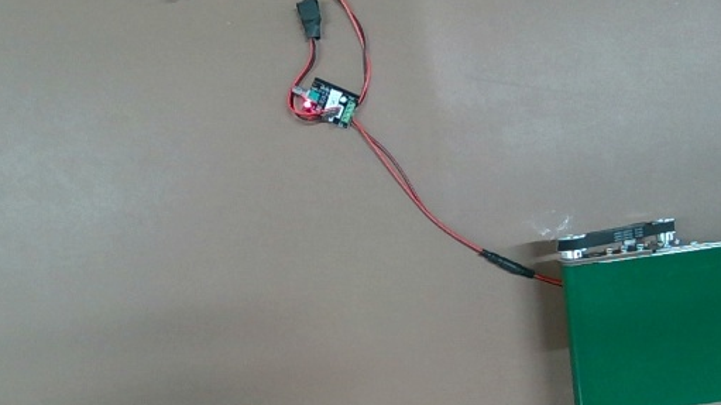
The small circuit board @ (339, 102) — how wide is it in reality, in inches?
1.4 inches
Give the true size of the small circuit board @ (339, 102) along its longest axis. Give it in inches.
1.9 inches
